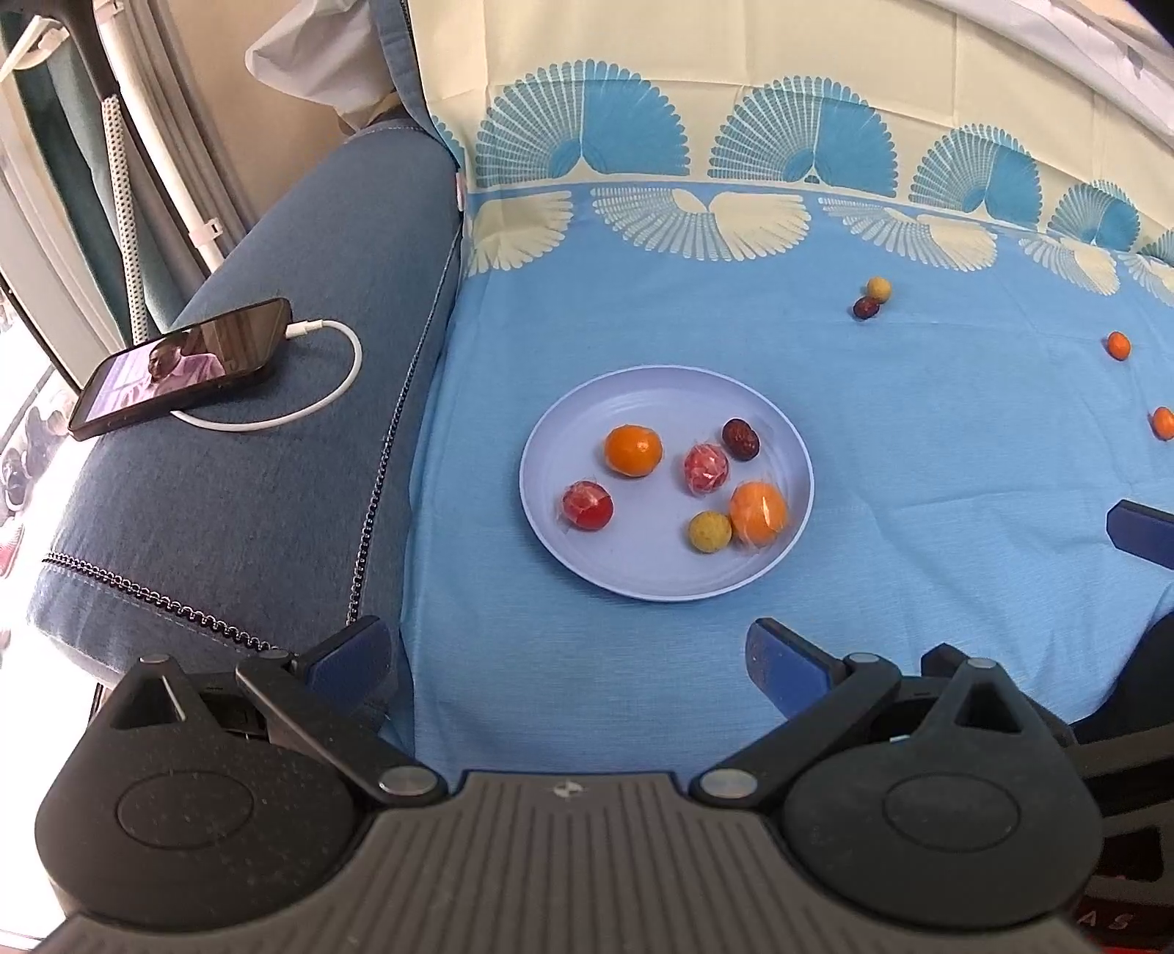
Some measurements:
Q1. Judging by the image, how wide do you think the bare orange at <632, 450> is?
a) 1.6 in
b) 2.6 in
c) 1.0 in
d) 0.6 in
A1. a

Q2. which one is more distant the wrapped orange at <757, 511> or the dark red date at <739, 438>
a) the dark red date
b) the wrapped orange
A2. a

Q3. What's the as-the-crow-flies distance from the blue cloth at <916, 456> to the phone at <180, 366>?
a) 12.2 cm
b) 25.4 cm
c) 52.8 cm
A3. c

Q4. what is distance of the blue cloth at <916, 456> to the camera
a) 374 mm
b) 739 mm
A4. a

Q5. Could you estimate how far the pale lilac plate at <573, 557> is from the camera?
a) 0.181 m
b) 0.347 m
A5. b

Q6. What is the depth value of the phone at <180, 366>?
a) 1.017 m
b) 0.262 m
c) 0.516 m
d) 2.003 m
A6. b

